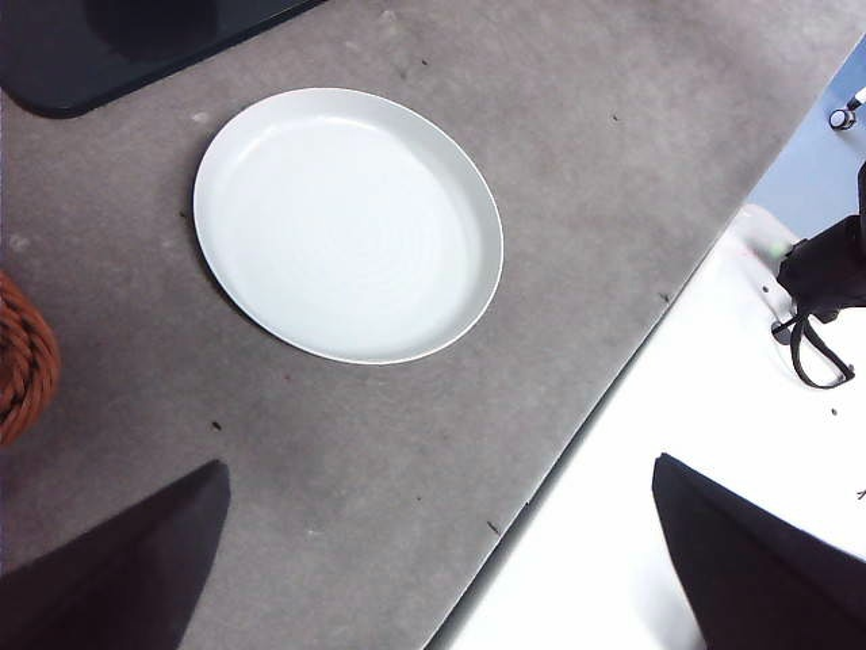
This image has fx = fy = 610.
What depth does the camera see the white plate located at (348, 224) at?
Measured from the camera, the white plate located at (348, 224) is 38.3 cm away.

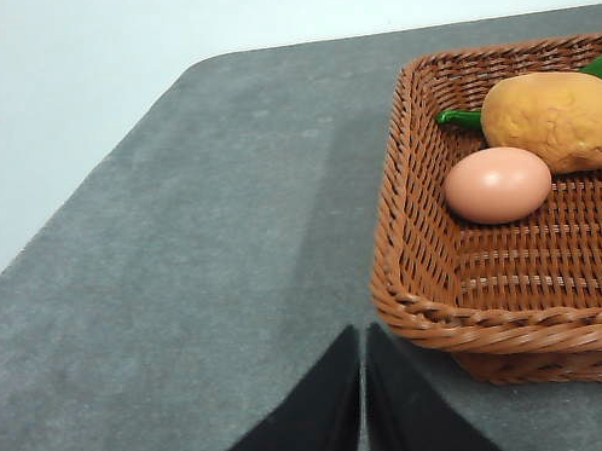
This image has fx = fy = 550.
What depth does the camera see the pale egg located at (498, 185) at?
Measured from the camera, the pale egg located at (498, 185) is 29.8 cm away.

